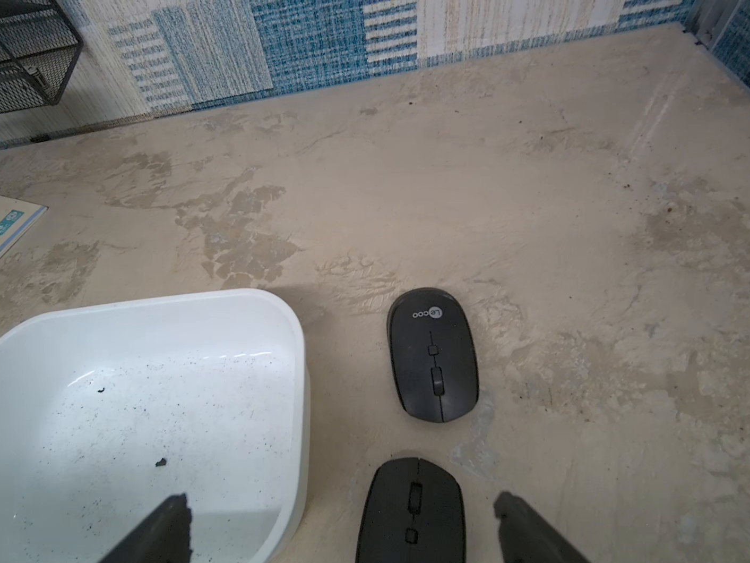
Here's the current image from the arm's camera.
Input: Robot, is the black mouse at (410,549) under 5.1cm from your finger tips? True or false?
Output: false
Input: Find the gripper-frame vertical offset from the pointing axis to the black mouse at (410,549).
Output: 10.5cm down
